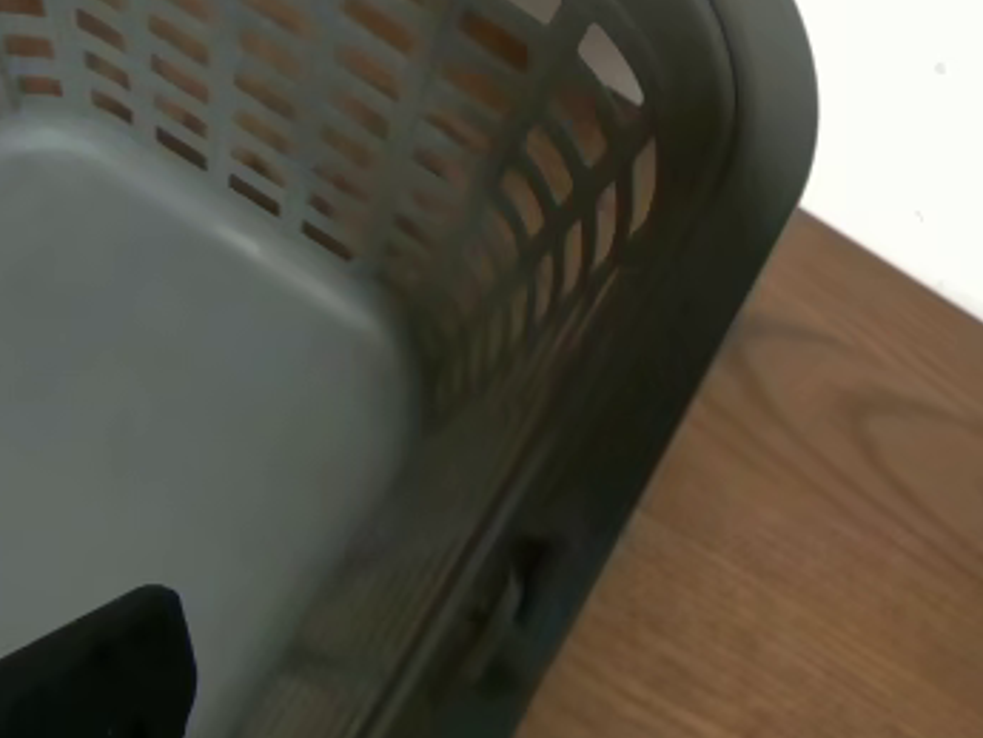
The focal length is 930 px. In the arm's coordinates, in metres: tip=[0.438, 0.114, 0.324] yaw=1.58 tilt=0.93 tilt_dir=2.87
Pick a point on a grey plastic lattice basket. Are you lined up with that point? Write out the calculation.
Grey plastic lattice basket: at (260, 112)
Spot straight below the gripper: (487, 670)
Offset right in the image ≈ -0.063 m
Offset up in the image ≈ 0.202 m
Image right, in the arm's axes = (cos(yaw), sin(yaw)) = (cos(1.58), sin(1.58)) = (-0.009, 1.000)
Image up, in the arm's axes = (-sin(yaw), cos(yaw)) = (-1.000, -0.009)
Move = offset right × image right + offset up × image up = -0.063 × (-0.009, 1.000) + 0.202 × (-1.000, -0.009) = (-0.201, -0.065) m
Target = tip + move = (0.438, 0.114) + (-0.201, -0.065) = (0.237, 0.049) m
Length of the move = √((-0.201)² + (-0.065)²) = 0.211 m
Lined up (within 0.02 m)? 0.211 ≥ 0.02, so no
